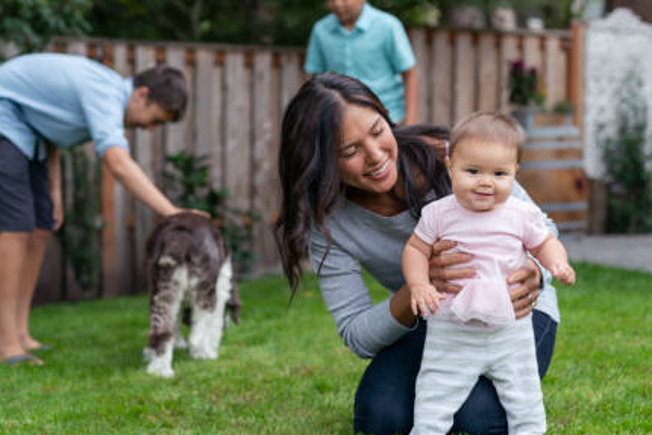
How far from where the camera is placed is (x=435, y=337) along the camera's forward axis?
8.49 feet

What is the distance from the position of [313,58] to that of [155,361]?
2.46 metres

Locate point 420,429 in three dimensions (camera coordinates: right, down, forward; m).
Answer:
(0.28, 0.62, 2.62)

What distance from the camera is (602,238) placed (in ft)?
27.3

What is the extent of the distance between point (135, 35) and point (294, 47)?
216 cm

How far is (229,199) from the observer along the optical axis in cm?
696

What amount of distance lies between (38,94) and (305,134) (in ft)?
6.79

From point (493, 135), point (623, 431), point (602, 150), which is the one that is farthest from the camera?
point (602, 150)

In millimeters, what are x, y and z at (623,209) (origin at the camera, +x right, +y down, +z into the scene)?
(2893, -77, 8717)

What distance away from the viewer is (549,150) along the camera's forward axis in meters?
7.80

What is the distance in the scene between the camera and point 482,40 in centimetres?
804

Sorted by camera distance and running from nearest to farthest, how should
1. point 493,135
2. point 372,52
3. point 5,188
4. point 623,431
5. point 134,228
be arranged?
1. point 493,135
2. point 623,431
3. point 5,188
4. point 372,52
5. point 134,228

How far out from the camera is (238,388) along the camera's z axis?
3619mm

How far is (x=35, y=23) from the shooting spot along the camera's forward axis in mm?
5895

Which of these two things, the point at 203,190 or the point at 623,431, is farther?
the point at 203,190

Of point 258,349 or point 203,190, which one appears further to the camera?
point 203,190

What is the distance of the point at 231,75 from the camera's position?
271 inches

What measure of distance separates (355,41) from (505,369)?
3166 mm

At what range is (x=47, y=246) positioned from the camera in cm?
634

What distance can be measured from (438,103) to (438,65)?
13.1 inches

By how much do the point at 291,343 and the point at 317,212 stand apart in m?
1.82

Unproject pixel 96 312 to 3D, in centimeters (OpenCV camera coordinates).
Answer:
(-150, 62, 568)

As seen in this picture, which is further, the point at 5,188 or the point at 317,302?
the point at 317,302
